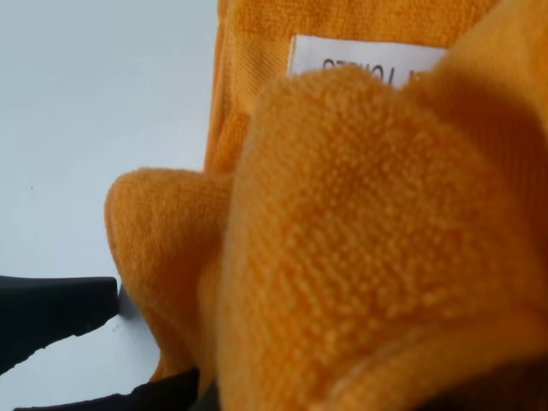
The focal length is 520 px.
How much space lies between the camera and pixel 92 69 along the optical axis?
24.9 centimetres

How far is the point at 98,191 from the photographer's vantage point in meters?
0.252

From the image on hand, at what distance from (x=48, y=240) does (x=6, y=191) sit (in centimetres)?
6.4

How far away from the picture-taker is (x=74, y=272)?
27.5cm

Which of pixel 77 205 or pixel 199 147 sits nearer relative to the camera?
pixel 199 147

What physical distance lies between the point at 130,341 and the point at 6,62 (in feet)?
0.632

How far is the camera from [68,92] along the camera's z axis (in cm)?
26.7

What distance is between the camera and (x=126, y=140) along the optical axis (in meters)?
0.233

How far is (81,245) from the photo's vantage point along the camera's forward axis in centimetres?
26.8

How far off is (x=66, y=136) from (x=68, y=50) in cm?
4.3

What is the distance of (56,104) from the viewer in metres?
0.276

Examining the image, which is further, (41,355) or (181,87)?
(41,355)

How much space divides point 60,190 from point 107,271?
2.33 inches

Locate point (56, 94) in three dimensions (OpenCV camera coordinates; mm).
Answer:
(-115, -59, 276)

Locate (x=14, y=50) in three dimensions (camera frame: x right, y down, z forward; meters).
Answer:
(-0.153, -0.092, 0.308)

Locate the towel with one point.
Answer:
(368, 258)

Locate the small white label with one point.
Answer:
[368,62]

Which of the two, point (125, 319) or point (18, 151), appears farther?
point (18, 151)

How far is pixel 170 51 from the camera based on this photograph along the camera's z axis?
21.0 cm
